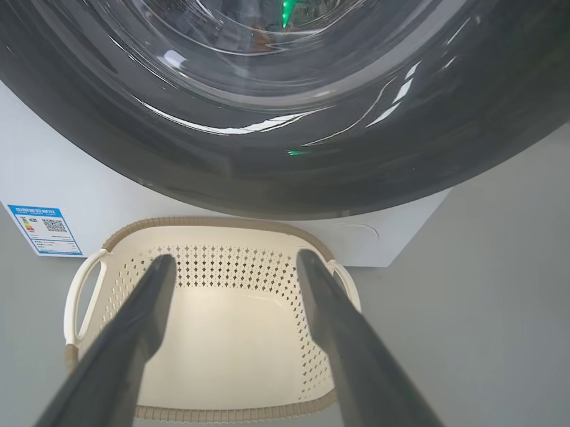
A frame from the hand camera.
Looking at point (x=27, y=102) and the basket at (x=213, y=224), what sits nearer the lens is point (x=27, y=102).
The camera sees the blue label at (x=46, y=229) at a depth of 15.0 inches.
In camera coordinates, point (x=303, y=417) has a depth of 14.7 inches.
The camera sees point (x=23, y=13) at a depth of 7.2 inches.
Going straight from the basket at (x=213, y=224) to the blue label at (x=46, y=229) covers 9.3 inches.
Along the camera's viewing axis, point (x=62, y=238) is 15.6 inches out.
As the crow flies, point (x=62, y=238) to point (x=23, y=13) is 12.2 inches.
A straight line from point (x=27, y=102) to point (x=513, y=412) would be 26.3 inches long.
